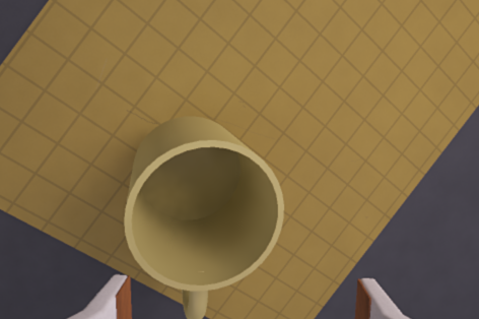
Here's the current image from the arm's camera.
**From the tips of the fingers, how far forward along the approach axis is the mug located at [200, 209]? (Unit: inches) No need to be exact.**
About 4 in

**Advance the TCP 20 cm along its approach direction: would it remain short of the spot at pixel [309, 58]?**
No

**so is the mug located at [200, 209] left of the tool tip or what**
Yes

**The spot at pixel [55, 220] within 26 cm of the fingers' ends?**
Yes

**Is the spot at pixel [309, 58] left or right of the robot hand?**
Right

